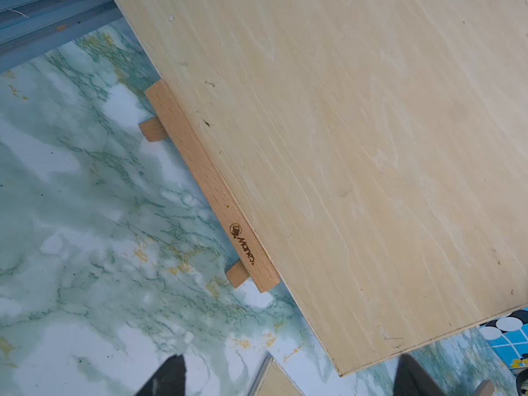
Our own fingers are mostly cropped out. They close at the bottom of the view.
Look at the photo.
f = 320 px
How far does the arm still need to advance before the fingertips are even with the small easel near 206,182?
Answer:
20.7 cm
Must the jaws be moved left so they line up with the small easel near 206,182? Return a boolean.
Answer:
true
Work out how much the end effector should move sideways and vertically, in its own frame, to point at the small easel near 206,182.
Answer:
left 7.1 cm, then down 4.1 cm
